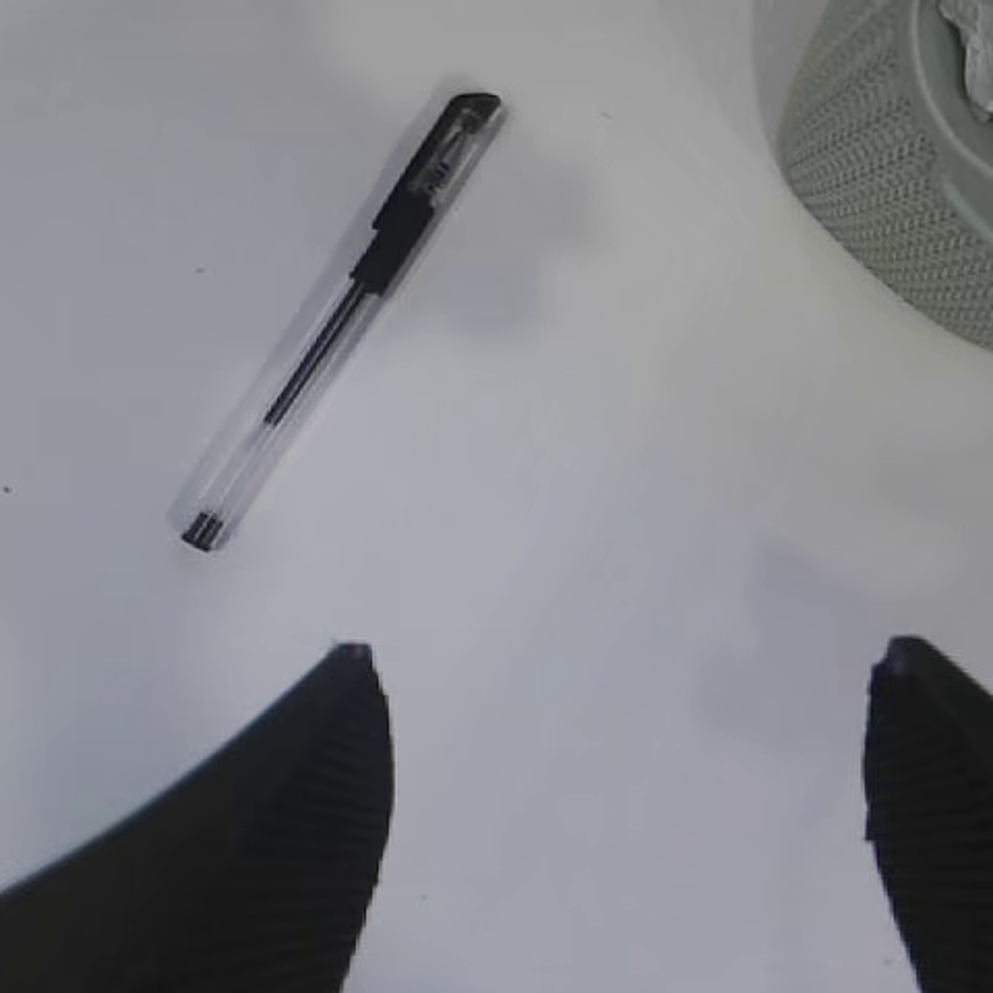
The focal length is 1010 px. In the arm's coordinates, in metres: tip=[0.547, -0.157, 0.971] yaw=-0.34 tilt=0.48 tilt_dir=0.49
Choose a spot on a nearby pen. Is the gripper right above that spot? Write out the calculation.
Nearby pen: at (338, 315)
Spot straight below the gripper: (398, 499)
Error right in the image: about -0.015 m
Error up in the image: about 0.052 m
Image right, in the arm's axes = (cos(yaw), sin(yaw)) = (cos(-0.34), sin(-0.34)) = (0.943, -0.333)
Image up, in the arm's axes = (-sin(yaw), cos(yaw)) = (0.333, 0.943)
Move = error right * image right + error up * image up = -0.015 * (0.943, -0.333) + 0.052 * (0.333, 0.943) = (0.003, 0.054) m
Goal = tip + move = (0.547, -0.157) + (0.003, 0.054) = (0.550, -0.103) m
Distance to move = sqrt(0.003^2 + 0.054^2) = 0.054 m
Lined up (within 0.02 m)? 0.054 >= 0.02, so no
